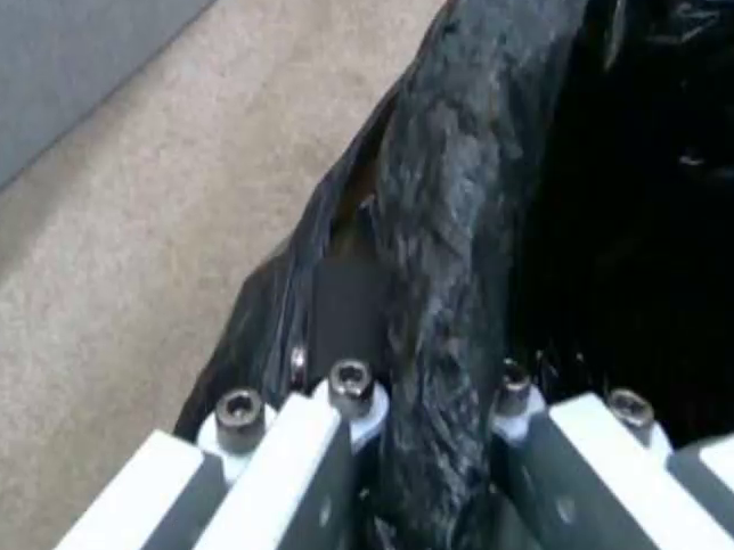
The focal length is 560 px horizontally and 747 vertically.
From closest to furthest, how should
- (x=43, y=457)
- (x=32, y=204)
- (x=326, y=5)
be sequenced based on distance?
1. (x=43, y=457)
2. (x=32, y=204)
3. (x=326, y=5)

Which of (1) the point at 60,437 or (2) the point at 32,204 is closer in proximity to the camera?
(1) the point at 60,437

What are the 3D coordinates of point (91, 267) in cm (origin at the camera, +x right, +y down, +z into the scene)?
(-24.5, -0.5, 48.3)

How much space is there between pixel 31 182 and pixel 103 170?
0.215 feet

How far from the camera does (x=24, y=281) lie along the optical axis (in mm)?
470

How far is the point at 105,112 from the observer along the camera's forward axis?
1.815 feet

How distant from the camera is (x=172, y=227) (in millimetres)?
508

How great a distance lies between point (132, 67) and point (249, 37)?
0.424 ft

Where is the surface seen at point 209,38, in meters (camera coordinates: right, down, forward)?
(-0.177, -0.200, 0.611)

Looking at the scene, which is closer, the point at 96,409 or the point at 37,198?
the point at 96,409

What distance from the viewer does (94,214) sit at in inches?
19.87

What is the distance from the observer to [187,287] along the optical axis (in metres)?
0.485

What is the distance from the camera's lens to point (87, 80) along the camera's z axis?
0.524m

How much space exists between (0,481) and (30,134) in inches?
9.32

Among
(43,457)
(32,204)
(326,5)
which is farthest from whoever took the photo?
(326,5)

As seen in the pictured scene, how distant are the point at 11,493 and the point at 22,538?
0.090ft

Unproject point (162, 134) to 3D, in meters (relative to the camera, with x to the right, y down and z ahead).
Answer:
(-0.207, -0.106, 0.550)

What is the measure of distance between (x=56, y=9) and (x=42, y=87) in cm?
5.6

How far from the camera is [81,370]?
445 mm

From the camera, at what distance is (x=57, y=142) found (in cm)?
53.0

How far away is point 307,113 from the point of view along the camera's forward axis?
0.581m

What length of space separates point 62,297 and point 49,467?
112 millimetres
